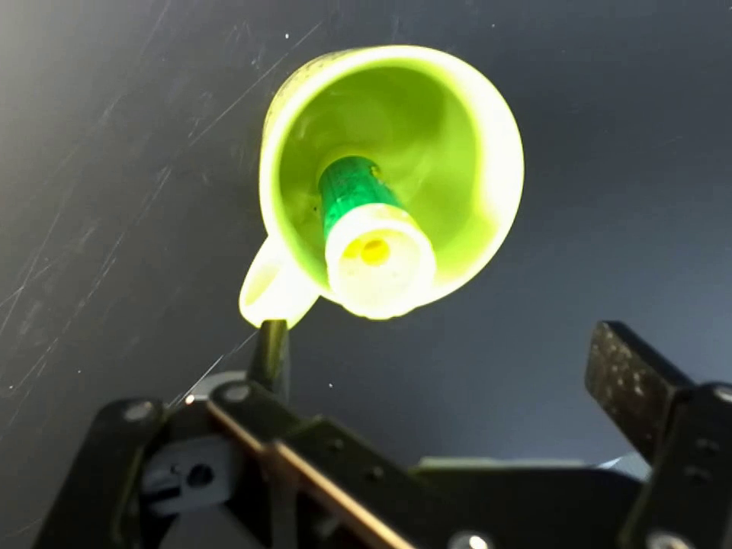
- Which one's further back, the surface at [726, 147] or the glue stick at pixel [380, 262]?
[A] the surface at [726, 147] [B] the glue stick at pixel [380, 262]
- [A] the surface at [726, 147]
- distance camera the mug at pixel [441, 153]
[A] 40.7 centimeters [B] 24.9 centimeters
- [B] 24.9 centimeters
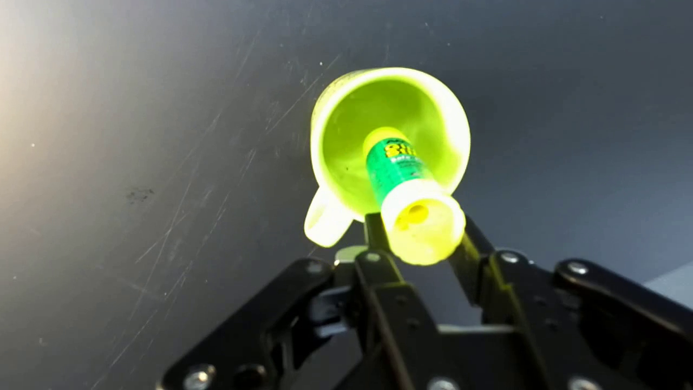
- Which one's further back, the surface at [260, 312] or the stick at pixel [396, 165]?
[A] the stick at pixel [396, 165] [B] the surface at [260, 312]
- [A] the stick at pixel [396, 165]
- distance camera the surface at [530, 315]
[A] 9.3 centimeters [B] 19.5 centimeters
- [A] 9.3 centimeters
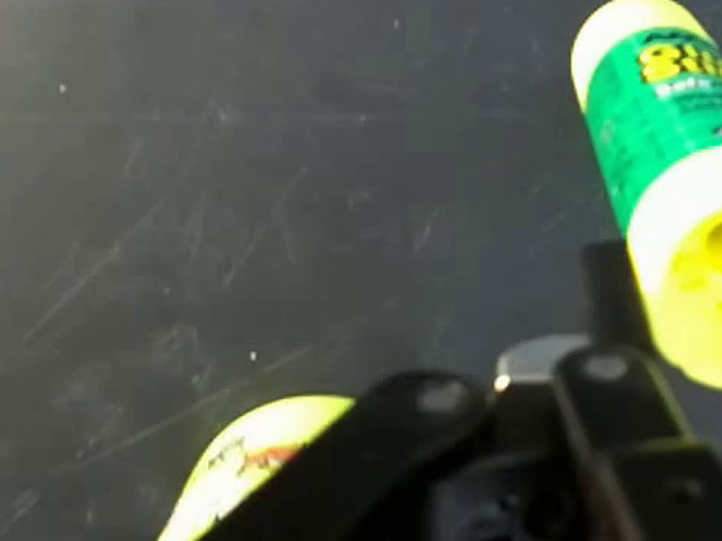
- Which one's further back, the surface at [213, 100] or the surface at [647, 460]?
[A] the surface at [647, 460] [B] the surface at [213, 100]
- [B] the surface at [213, 100]
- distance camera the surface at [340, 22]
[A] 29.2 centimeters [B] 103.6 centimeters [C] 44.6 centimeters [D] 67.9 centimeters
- [A] 29.2 centimeters
